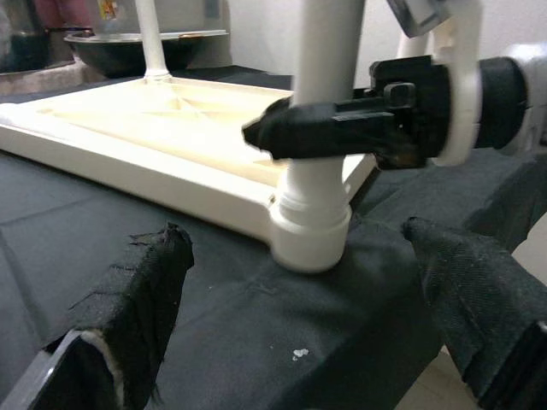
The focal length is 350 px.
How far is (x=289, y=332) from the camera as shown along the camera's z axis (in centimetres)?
19.8

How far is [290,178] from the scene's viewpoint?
21.6cm

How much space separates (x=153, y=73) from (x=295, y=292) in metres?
0.555

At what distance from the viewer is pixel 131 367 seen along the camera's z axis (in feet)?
0.220

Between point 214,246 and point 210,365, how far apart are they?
0.099m

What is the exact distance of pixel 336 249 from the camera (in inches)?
9.18

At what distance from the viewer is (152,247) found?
0.268 feet

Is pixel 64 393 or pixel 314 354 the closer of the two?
pixel 64 393

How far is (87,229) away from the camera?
0.932ft

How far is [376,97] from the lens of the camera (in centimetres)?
16.3

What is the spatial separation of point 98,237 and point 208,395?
166mm

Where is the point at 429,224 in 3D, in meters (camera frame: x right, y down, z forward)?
(0.045, 0.005, 0.098)

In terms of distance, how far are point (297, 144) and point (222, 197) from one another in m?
0.104

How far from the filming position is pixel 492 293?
0.068m

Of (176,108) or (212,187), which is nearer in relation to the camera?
(212,187)

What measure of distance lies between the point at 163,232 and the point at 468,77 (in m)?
0.152

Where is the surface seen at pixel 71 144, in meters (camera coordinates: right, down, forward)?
(-0.204, -0.061, 0.348)

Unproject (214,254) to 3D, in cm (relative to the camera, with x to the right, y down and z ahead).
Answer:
(-4.3, 3.6, 25.6)

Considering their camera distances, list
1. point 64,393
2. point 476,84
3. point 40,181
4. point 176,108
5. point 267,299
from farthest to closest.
point 176,108 > point 40,181 > point 267,299 > point 476,84 > point 64,393

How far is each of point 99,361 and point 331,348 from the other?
155 millimetres

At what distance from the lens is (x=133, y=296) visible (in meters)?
0.067

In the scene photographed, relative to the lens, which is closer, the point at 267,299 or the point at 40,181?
the point at 267,299

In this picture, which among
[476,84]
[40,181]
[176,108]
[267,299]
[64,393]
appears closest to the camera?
[64,393]
